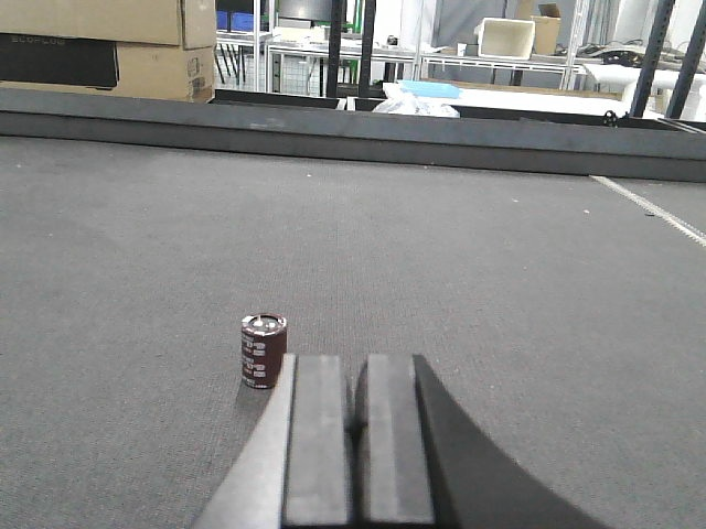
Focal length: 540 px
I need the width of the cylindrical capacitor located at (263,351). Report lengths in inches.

Around 1.2 inches, I'd say.

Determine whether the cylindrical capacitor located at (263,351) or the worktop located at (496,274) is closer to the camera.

That's the cylindrical capacitor.

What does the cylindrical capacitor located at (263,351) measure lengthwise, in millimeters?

I make the cylindrical capacitor located at (263,351) about 52 millimeters.

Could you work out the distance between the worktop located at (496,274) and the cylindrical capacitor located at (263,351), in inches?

Just about 11.6 inches.

